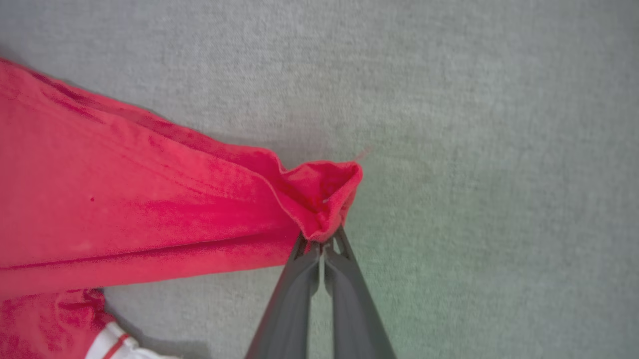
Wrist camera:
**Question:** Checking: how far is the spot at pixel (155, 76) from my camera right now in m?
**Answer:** 0.123

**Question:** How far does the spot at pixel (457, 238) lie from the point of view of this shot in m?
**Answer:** 0.118

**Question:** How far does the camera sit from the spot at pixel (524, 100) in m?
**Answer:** 0.114

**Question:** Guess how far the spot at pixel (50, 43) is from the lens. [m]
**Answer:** 0.127

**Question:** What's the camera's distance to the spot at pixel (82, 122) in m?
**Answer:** 0.120

